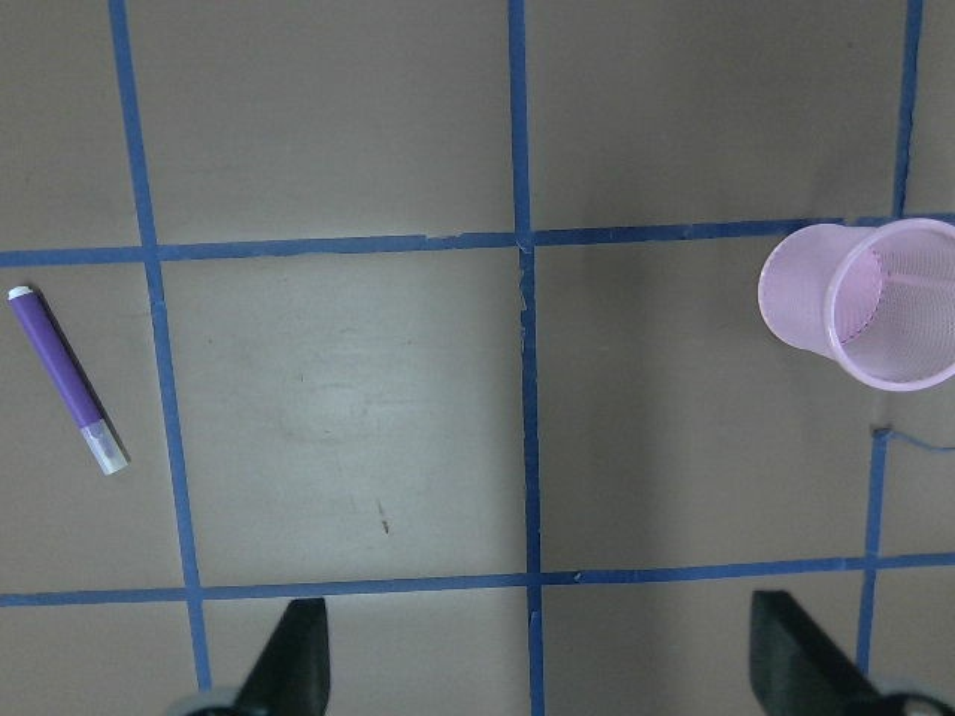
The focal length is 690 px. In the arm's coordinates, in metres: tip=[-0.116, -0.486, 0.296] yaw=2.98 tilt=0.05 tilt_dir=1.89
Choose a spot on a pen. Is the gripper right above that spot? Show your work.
Pen: pixel (24, 302)
Where the gripper would land: (493, 375)
Offset right in the image: about -0.299 m
Offset up in the image: about 0.058 m
Image right, in the arm's axes = (cos(yaw), sin(yaw)) = (cos(2.98), sin(2.98)) = (-0.987, 0.161)
Image up, in the arm's axes = (-sin(yaw), cos(yaw)) = (-0.161, -0.987)
Move = offset right * image right + offset up * image up = -0.299 * (-0.987, 0.161) + 0.058 * (-0.161, -0.987) = (0.286, -0.105) m
Target = tip + move = (-0.116, -0.486) + (0.286, -0.105) = (0.170, -0.591) m
Distance to move = sqrt(0.286^2 + (-0.105)^2) = 0.305 m
Lined up (within 0.02 m)? 0.305 >= 0.02, so no
